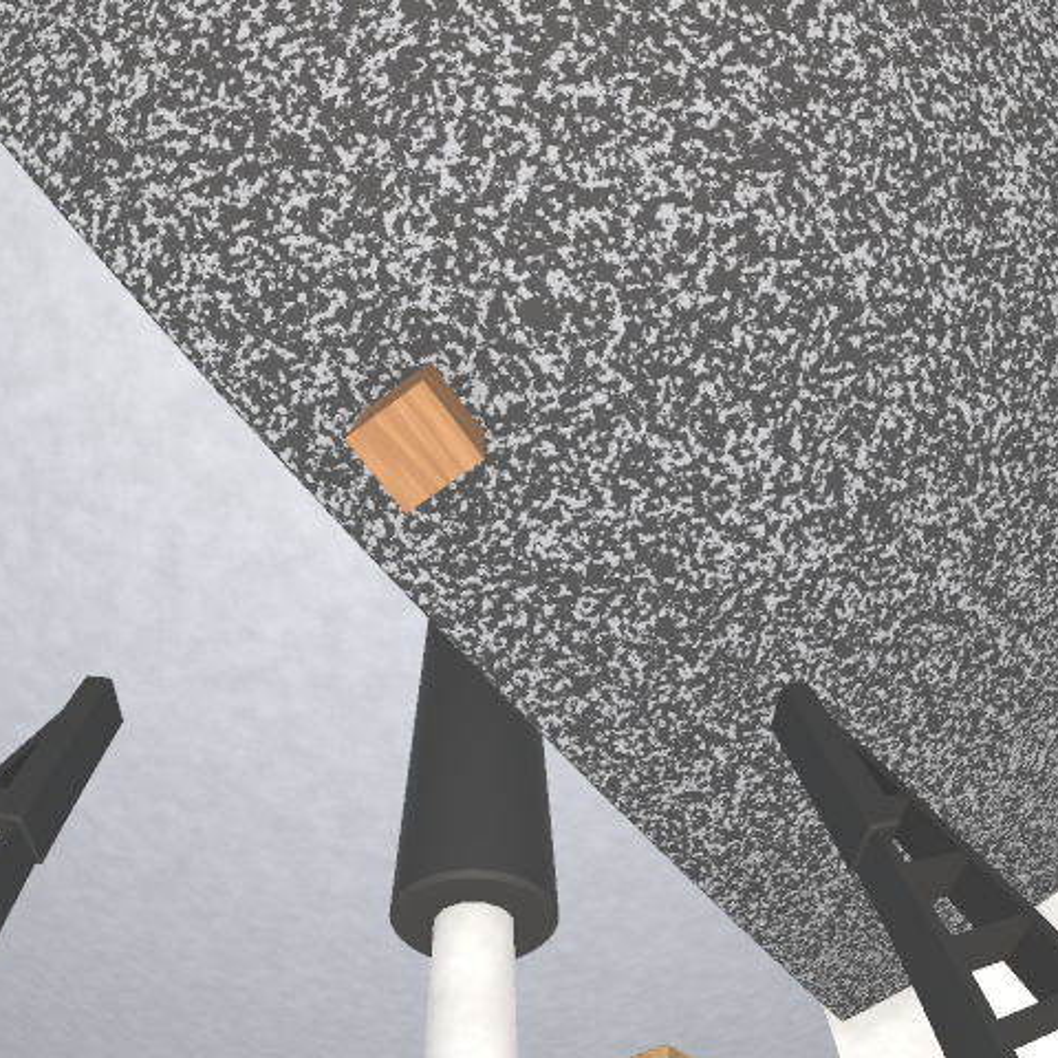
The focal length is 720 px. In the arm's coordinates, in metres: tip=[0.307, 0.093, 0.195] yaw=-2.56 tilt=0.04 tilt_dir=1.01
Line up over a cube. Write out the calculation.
Cube: pixel (417, 437)
Where the gripper would land: (466, 452)
Error right in the image ≈ -0.015 m
Error up in the image ≈ 0.004 m
Image right, in the arm's axes = (cos(yaw), sin(yaw)) = (cos(-2.56), sin(-2.56)) = (-0.836, -0.549)
Image up, in the arm's axes = (-sin(yaw), cos(yaw)) = (0.549, -0.836)
Move = error right * image right + error up * image up = -0.015 * (-0.836, -0.549) + 0.004 * (0.549, -0.836) = (0.015, 0.005) m
Goal = tip + move = (0.307, 0.093) + (0.015, 0.005) = (0.322, 0.098) m
Distance to move = sqrt(0.015^2 + 0.005^2) = 0.016 m
Lined up to begin with (within 0.02 m)? 0.016 < 0.02, so yes
